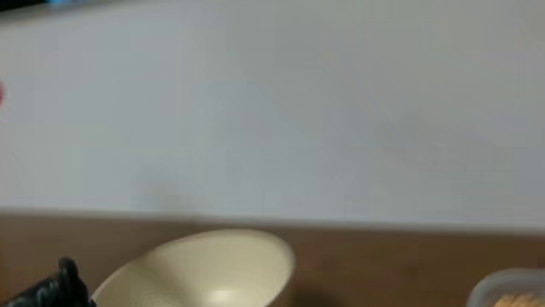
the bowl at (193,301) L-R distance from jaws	left by 12cm
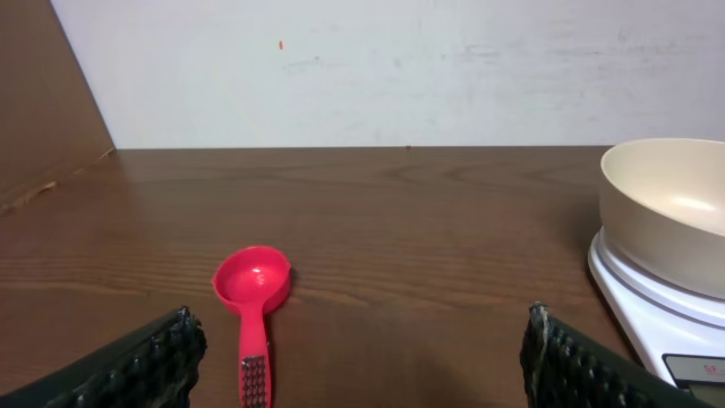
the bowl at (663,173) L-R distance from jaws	right by 28cm
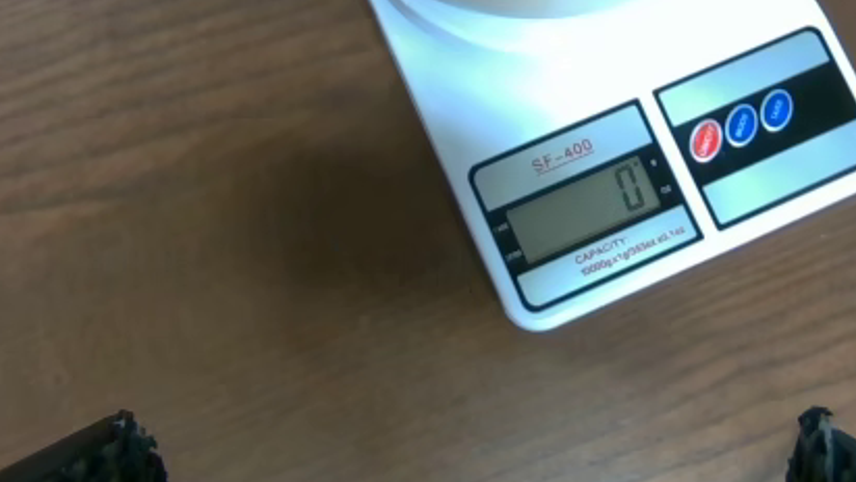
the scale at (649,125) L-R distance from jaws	right by 6cm
